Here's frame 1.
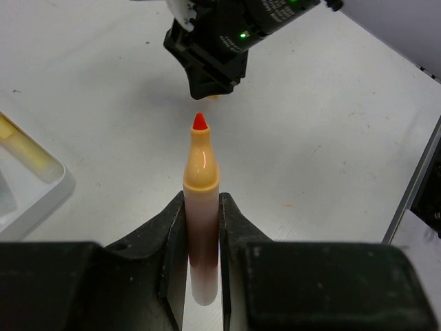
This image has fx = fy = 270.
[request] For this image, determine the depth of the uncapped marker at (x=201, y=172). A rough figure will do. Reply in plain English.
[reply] Around 4 inches.
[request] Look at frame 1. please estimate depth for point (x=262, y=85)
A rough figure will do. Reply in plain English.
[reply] Point (x=262, y=85) sits about 18 inches away.
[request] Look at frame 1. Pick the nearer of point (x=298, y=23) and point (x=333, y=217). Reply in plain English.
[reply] Point (x=333, y=217), by the look of it.
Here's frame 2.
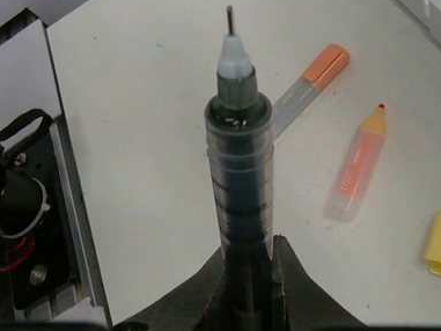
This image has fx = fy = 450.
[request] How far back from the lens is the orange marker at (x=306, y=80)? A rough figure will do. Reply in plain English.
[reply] That's 16 inches.
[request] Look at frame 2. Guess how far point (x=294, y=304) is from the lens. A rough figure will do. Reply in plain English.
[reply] Looks like 3 inches.
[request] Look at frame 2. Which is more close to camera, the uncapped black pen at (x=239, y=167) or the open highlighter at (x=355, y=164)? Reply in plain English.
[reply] The uncapped black pen.
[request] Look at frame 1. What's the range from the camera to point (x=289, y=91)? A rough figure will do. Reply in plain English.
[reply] Somewhere near 18 inches.
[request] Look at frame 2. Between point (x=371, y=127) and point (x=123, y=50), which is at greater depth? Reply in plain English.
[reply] Point (x=123, y=50) is deeper.
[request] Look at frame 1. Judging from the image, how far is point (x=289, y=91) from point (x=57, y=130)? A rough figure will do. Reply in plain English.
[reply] Approximately 14 inches.
